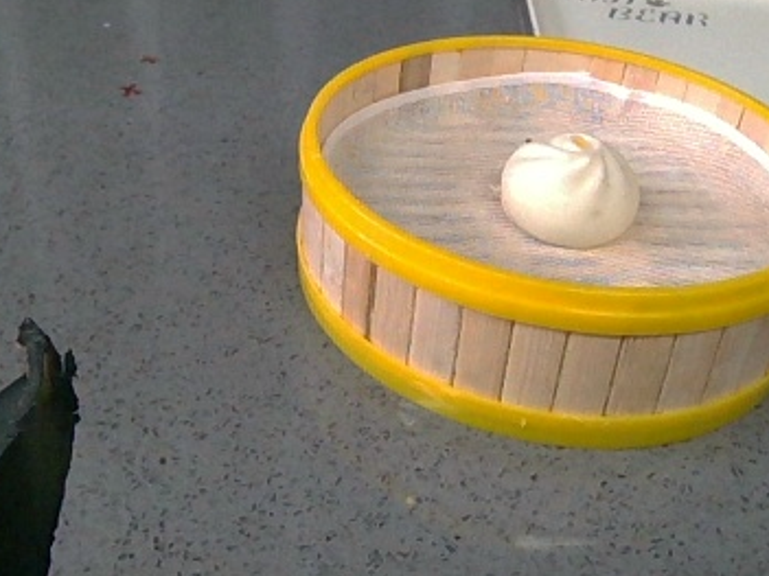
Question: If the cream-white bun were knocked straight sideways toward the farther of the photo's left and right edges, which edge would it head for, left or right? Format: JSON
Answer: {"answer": "left"}

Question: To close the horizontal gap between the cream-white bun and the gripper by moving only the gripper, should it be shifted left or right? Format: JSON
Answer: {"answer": "right"}

